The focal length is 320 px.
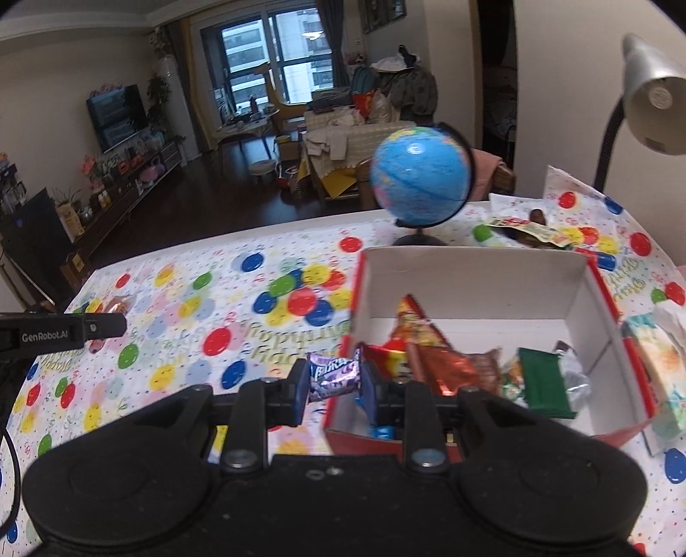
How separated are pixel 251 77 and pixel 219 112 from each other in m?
0.723

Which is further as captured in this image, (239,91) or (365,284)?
(239,91)

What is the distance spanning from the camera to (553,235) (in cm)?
44.2

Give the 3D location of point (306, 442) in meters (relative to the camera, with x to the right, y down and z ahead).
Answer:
(-0.031, 0.155, 0.304)

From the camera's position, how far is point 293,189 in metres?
2.403

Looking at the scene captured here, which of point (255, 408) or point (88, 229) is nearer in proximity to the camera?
point (255, 408)

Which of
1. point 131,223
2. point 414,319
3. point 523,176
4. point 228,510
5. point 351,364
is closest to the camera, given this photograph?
point 228,510

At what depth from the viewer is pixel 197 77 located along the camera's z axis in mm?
3592

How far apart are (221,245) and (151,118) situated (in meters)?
4.198

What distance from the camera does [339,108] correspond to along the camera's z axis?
2306mm

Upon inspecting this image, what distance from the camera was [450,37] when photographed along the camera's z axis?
4.608 feet

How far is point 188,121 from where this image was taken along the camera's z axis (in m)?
3.829

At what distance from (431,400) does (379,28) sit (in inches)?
140.67

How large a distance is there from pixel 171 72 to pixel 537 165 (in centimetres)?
466.3

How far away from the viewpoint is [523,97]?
811 mm

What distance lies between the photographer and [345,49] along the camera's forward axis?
355.2cm

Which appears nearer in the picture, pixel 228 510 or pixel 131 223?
pixel 228 510

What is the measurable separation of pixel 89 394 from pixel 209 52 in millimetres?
5128

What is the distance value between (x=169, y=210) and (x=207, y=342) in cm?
290.3

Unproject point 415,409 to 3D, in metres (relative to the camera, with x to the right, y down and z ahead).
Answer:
(0.021, 0.031, 0.079)

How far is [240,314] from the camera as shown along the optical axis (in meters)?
0.460

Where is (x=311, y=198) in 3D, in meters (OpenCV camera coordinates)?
(-0.191, -0.720, 2.380)

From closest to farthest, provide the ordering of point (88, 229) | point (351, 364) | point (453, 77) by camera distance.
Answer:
1. point (351, 364)
2. point (453, 77)
3. point (88, 229)
